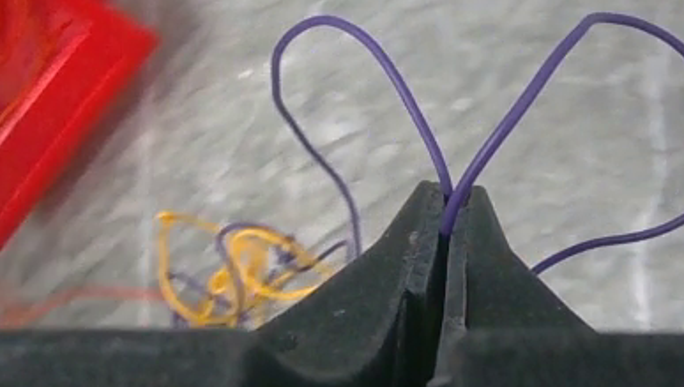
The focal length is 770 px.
Next, the distance between the spot at pixel (403, 186) and the spot at pixel (614, 121). (Unit: cm) Use a full sentence. Answer: The actual distance between the spot at pixel (403, 186) and the spot at pixel (614, 121) is close to 9 cm.
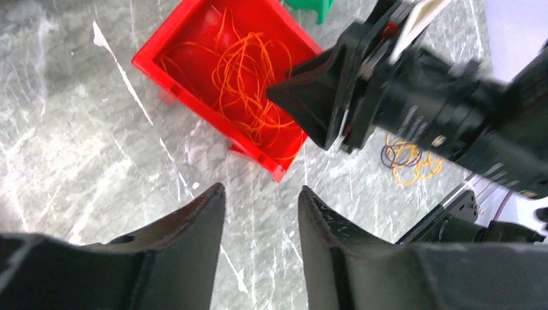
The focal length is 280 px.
Next, the distance between the spot at pixel (53, 170) and the spot at pixel (307, 44). (Unit: cm) Use a full sentence. Answer: The actual distance between the spot at pixel (53, 170) and the spot at pixel (307, 44) is close to 25 cm.
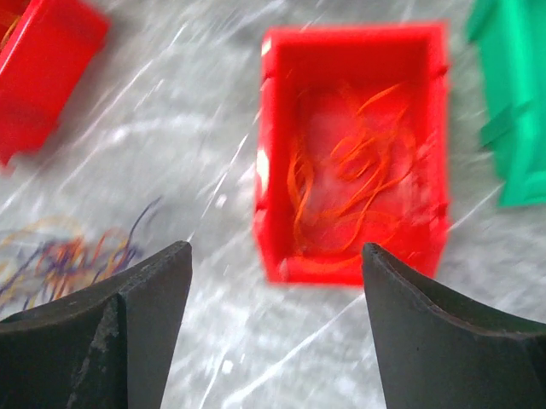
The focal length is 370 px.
Next, the distance between the spot at pixel (350, 225) and the spot at pixel (68, 164). (Unit: cm) Use a full sentence. Answer: The actual distance between the spot at pixel (350, 225) and the spot at pixel (68, 164) is close to 27 cm.
